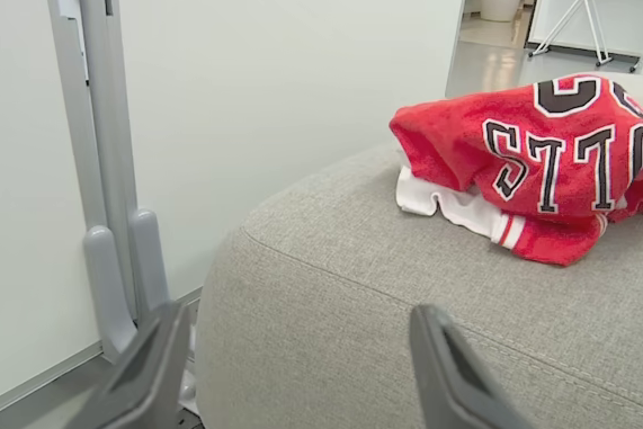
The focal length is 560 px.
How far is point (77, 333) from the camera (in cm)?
67.1
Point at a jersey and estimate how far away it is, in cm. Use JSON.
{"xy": [545, 143], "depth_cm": 35.6}
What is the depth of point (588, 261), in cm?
36.4
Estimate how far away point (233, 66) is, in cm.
71.5
